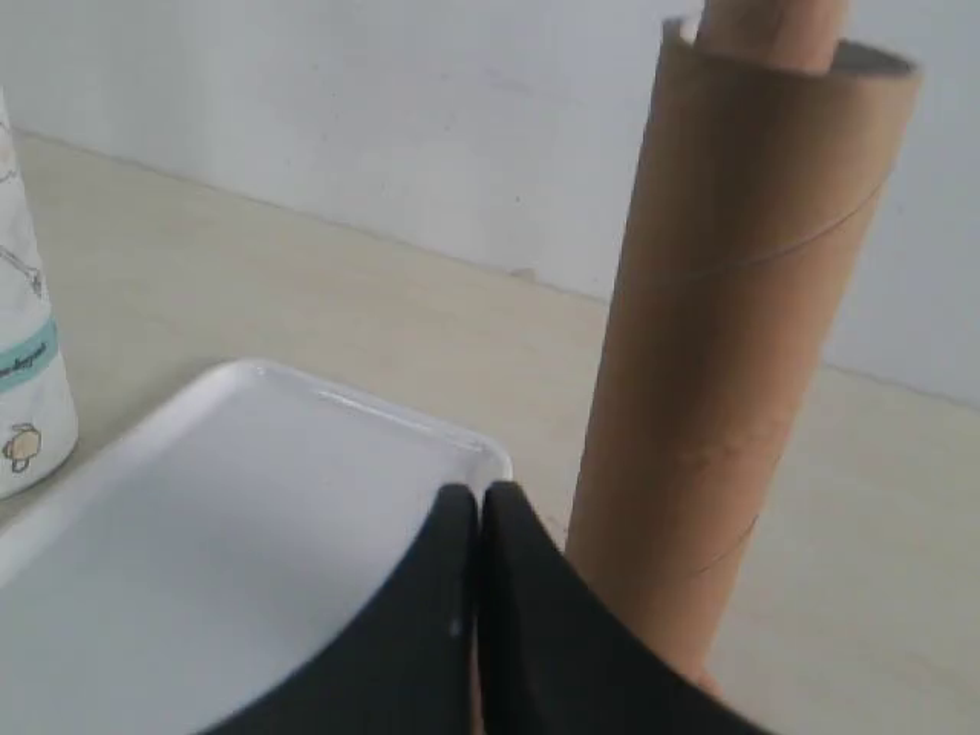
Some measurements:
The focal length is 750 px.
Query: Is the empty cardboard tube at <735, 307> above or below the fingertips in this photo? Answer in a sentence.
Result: In the photo, the empty cardboard tube at <735, 307> is above the fingertips.
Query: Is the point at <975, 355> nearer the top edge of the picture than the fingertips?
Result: Yes.
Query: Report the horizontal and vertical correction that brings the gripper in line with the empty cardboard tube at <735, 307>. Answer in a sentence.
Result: Shift it 5.2 centimetres to the right and 2.4 centimetres up.
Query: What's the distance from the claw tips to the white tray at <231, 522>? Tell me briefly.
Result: roughly 28.0 centimetres
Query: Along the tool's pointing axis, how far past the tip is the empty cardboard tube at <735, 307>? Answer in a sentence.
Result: It's 4.5 centimetres.
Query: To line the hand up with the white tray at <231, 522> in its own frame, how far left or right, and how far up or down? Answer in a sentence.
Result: The in-plane displacement from the gripper axis to the white tray at <231, 522> amounts to 12.0 centimetres to the left and 13.9 centimetres down.
